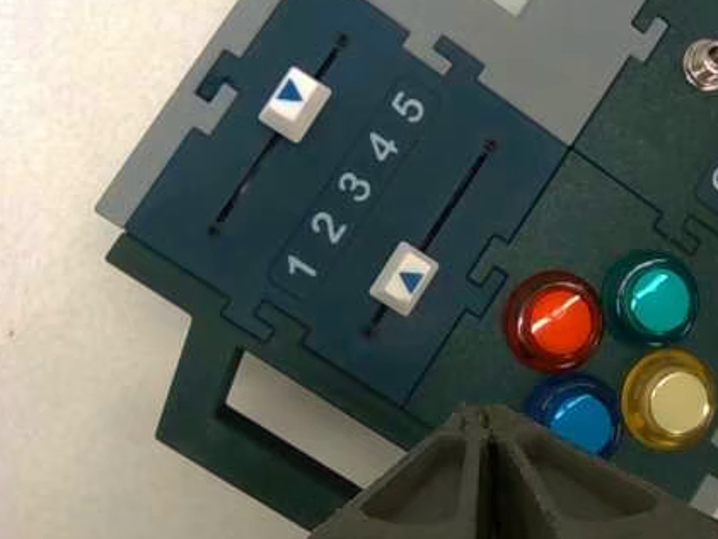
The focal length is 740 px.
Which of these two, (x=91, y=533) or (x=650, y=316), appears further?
(x=91, y=533)

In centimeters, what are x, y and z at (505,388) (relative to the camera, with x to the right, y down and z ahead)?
(4.6, 3.7, 22.7)

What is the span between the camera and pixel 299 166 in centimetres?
22.4

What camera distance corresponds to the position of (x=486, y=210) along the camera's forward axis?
0.227 m

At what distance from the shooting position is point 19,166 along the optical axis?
248 mm

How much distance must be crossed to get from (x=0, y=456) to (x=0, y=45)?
0.132 meters

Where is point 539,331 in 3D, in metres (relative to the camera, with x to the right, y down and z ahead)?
(0.055, 0.019, 0.219)

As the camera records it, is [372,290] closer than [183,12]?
Yes

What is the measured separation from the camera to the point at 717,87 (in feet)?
0.762

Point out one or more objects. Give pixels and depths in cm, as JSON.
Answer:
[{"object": "blue button", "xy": [573, 417], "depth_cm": 22.0}]

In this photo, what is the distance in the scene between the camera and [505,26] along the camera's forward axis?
0.230 m

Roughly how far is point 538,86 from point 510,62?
1.1 cm

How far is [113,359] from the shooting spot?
0.824 feet

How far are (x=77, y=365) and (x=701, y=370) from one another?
20.3cm

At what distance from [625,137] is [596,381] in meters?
0.079

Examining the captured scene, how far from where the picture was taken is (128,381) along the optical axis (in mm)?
252

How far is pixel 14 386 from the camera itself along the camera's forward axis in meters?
0.251
